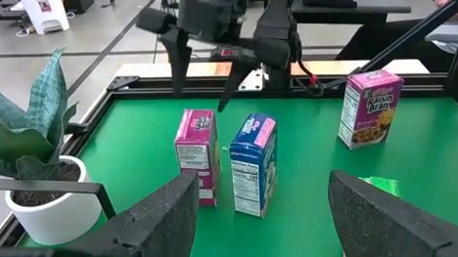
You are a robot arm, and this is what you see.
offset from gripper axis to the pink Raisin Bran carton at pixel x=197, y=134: Left 0.058 m / down 0.085 m.
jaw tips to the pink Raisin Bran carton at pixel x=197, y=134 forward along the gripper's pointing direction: 0.267 m.
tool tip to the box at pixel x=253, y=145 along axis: 0.241 m.
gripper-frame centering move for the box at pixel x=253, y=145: Right 0.010 m / down 0.088 m.
